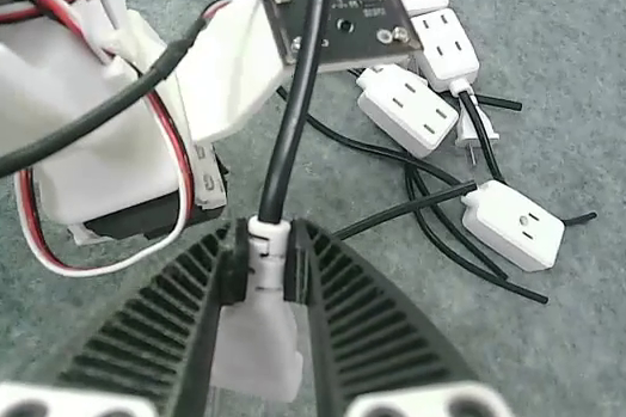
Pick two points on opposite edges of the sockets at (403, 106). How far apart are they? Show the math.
Real span ≈ 3.6 cm
Edge pixels: (382, 129), (426, 82)
Span in the image = sqrt((426 - 382)^2 + (129 - 82)^2) = 64 px
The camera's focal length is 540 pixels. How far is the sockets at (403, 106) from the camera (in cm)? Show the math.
Depth = focal length * real span / span in the image = 540 * 3.6 / 64 = 30.4 cm
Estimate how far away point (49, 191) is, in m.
0.157
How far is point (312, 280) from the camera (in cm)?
10.7
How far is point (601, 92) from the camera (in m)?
0.365
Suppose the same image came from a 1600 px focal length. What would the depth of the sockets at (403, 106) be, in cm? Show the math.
Depth = focal length * real span / span in the image = 1600 * 3.6 / 64 = 90.0 cm
